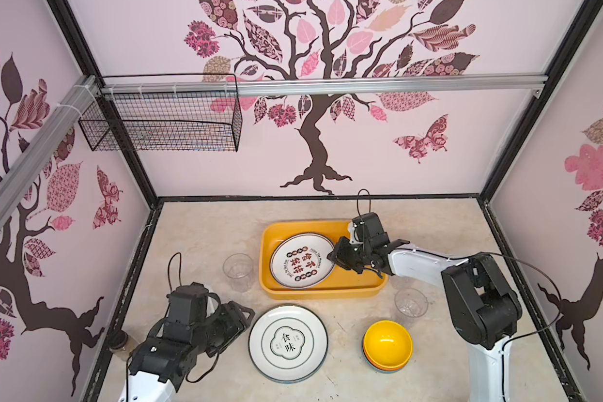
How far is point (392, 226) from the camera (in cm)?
116.1
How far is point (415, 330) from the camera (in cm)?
93.3
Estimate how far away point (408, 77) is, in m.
0.95
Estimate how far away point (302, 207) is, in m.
1.22
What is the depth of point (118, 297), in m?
1.06
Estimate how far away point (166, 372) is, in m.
0.52
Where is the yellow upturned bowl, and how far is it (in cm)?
(387, 346), 87.3 cm
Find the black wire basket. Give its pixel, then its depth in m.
(113, 122), 0.988 m
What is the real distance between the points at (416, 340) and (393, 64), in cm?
72.5
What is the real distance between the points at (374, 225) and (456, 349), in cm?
39.4
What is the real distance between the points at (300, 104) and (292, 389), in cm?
76.7
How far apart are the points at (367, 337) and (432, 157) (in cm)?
65.4
